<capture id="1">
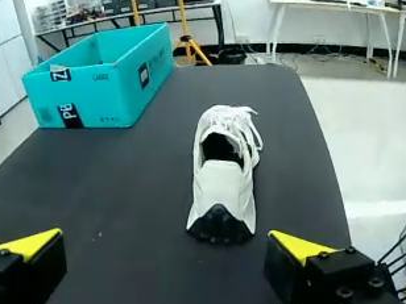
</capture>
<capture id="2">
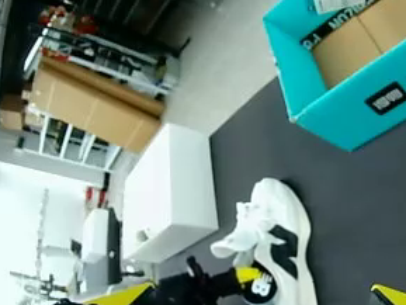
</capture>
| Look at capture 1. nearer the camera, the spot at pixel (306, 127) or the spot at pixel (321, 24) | spot at pixel (306, 127) |
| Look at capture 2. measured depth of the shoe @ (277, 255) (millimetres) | 469 |
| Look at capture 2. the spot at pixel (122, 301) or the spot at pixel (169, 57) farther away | spot at pixel (169, 57) |
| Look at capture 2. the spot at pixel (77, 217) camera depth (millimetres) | 4700 |
